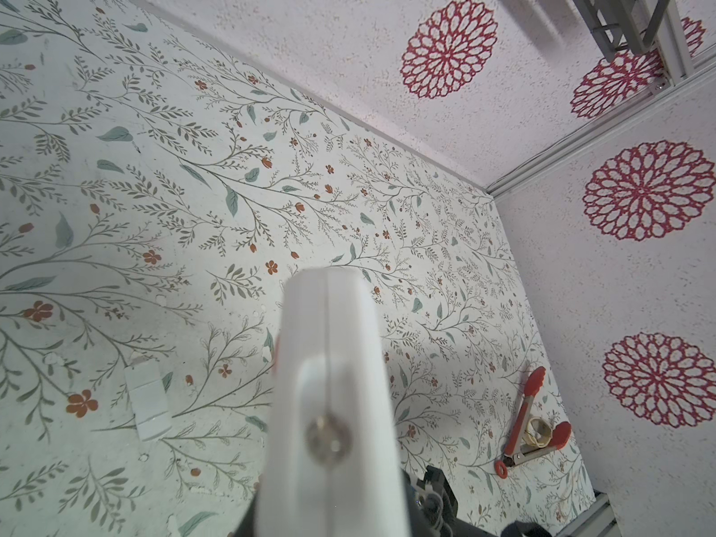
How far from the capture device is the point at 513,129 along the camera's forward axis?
2.525ft

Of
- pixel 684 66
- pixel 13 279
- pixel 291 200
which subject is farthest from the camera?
pixel 684 66

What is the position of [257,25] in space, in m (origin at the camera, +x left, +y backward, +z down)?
(0.161, -0.464, -0.363)

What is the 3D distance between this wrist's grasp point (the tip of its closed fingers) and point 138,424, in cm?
23.1

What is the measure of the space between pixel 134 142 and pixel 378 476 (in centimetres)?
38.7

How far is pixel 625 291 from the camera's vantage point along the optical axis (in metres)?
0.724

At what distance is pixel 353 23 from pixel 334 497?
0.604 metres

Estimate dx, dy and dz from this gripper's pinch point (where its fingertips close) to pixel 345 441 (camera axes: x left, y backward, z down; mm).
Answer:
(-6, 29, -15)

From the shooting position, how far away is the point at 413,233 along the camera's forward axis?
1.935 ft

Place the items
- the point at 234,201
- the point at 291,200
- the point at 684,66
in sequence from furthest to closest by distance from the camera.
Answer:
the point at 684,66
the point at 291,200
the point at 234,201

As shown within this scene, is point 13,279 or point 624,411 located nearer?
point 13,279

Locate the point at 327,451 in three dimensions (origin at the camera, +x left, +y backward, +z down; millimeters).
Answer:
(7, -64, 37)

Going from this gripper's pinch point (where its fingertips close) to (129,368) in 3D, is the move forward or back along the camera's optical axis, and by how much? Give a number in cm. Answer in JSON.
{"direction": "forward", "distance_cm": 14.6}

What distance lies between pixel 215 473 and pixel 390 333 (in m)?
0.274

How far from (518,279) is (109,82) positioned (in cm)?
88.9

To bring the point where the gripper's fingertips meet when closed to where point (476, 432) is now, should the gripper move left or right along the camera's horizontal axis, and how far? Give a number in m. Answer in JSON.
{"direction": "right", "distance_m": 0.196}

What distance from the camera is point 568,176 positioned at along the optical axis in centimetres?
83.1

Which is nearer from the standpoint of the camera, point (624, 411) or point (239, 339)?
point (239, 339)

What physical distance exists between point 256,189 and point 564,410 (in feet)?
2.768

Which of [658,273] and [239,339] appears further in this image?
[658,273]

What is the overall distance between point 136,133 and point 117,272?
0.155 meters

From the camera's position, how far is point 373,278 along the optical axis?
1.551ft

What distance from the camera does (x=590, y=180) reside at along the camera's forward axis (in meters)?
0.796

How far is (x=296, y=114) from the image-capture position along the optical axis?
494 mm

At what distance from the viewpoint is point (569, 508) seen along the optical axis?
1.952ft

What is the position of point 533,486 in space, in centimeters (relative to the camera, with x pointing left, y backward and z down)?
(-30.0, -54.8, 35.1)

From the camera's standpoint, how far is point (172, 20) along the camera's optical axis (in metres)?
0.406
